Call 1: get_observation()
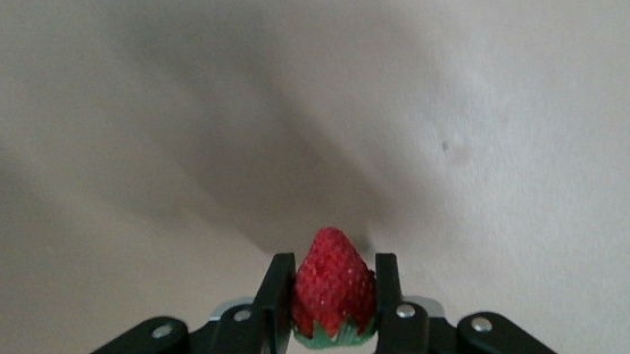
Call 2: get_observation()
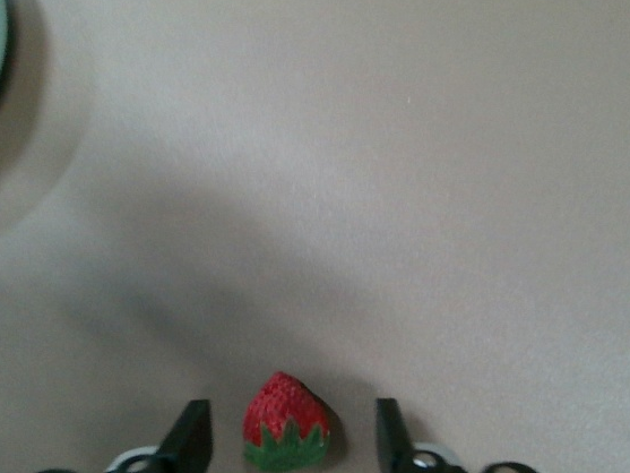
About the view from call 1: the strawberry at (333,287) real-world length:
3.9 cm
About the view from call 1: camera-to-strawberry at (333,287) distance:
13.6 cm
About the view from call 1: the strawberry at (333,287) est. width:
2.6 cm
